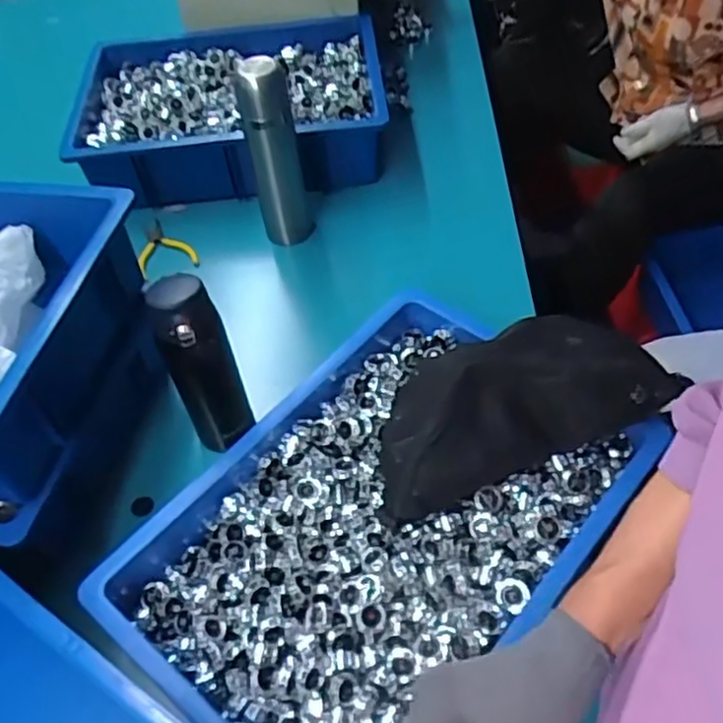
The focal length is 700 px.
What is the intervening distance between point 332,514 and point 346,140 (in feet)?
1.84

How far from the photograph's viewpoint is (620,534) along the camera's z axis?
0.43 meters

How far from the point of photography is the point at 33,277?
69.4 cm

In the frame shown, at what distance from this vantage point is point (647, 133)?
3.802 ft

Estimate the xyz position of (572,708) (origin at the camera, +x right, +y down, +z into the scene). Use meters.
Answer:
(0.119, 0.195, 0.393)

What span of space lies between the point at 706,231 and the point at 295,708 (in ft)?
3.25

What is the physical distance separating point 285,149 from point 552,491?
49.6 centimetres

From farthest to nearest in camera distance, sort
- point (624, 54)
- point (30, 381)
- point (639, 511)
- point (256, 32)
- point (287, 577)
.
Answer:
point (624, 54)
point (256, 32)
point (287, 577)
point (30, 381)
point (639, 511)

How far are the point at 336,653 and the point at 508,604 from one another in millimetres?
144

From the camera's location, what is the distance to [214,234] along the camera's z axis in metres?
1.03

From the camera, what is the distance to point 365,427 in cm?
70.9

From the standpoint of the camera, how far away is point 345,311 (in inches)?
51.02

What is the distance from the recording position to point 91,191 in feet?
2.19

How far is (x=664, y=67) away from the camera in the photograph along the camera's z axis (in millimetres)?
1128

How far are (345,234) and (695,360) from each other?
0.57 m

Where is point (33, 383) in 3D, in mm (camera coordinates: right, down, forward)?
(-260, 18, 555)

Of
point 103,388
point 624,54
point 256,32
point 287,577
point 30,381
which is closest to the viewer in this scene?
point 30,381

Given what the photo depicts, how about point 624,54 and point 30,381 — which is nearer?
point 30,381

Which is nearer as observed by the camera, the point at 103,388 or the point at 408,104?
the point at 103,388

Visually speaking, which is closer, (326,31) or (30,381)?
(30,381)

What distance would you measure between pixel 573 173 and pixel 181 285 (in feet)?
3.98

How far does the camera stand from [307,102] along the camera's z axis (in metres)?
1.02

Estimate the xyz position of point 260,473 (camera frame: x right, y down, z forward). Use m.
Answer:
(-0.096, 0.106, 0.664)
